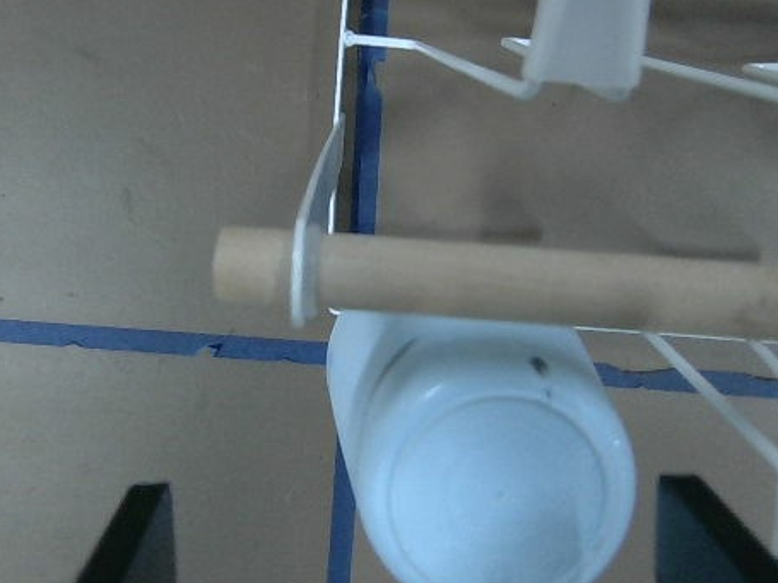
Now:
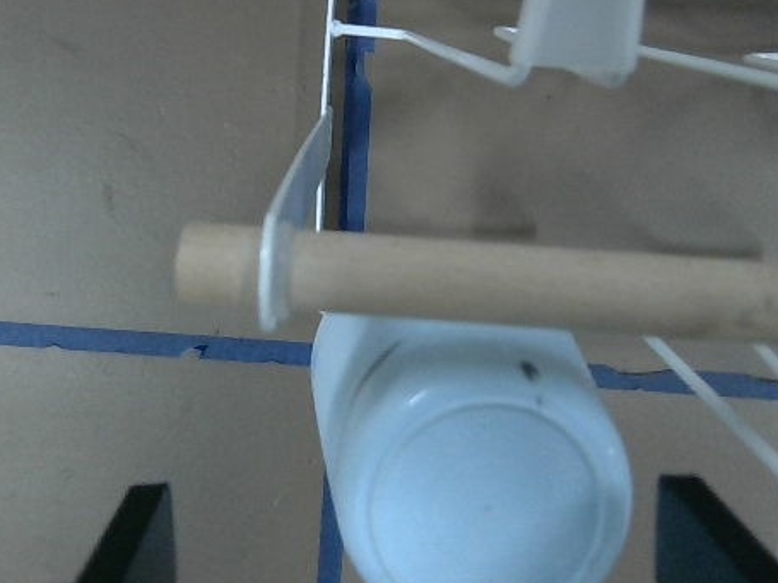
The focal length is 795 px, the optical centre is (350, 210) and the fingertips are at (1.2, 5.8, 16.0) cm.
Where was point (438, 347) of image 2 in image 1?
[451, 344]
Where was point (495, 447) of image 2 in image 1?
[507, 437]
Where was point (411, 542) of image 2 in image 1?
[428, 526]
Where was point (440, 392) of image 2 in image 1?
[455, 386]
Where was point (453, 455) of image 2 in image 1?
[468, 444]
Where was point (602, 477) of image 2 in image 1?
[608, 466]
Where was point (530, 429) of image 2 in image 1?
[541, 421]
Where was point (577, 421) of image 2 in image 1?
[584, 413]
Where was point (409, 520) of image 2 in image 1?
[426, 506]
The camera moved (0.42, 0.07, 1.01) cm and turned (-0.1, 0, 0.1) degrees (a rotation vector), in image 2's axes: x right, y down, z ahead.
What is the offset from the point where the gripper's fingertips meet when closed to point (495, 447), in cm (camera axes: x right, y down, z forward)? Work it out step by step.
Match in image 1: (507, 437)
Lens distortion: small
Without the rotation = (507, 437) rotated by (0.1, 0, -0.1) degrees = (507, 435)
Parallax in x = 507 − 495 = 12 px
Pixels from centre = 507 − 350 = 157 px
Depth = (focal length × move right − pixels from centre × move ahead) ÷ parallax = (795 × 0.42 − 157 × 1.01) ÷ 12 = (333.9 − 158.57) ÷ 12 = 175.33 ÷ 12 = 14.6 cm
Right of the camera = (x − centre x) × depth ÷ focal length = (495 − 350) × 14.6 ÷ 795 = 2.7 cm
Down from the camera = (y − centre y) × depth ÷ focal length = (447 − 210) × 14.6 ÷ 795 = 4.4 cm
Offset = (right, down, depth) − fingertips = (2.7, 4.4, 14.6) − (1.2, 5.8, 16.0) = (1.5, -1.4, -1.4) cm
Between the fingers? maybe
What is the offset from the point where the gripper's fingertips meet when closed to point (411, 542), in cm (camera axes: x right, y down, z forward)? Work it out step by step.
Match in image 1: (428, 526)
Lens distortion: small
Without the rotation = (428, 526) rotated by (0.1, 0, -0.1) degrees = (428, 524)
Parallax in y = 524 − 542 = -18 px
Pixels from centre = 524 − 210 = 314 px
Depth = (focal length × move down − pixels from centre × move ahead) ÷ parallax = (795 × 0.07 − 314 × 1.01) ÷ (-18) = (55.65 − 317.14) ÷ (-18) = -261.49 ÷ (-18) = 14.5 cm
Right of the camera = (x − centre x) × depth ÷ focal length = (411 − 350) × 14.5 ÷ 795 = 1.1 cm
Down from the camera = (y − centre y) × depth ÷ focal length = (542 − 210) × 14.5 ÷ 795 = 6.1 cm
Offset = (right, down, depth) − fingertips = (1.1, 6.1, 14.5) − (1.2, 5.8, 16.0) = (-0.1, 0.3, -1.5) cm
Between the fingers? yes
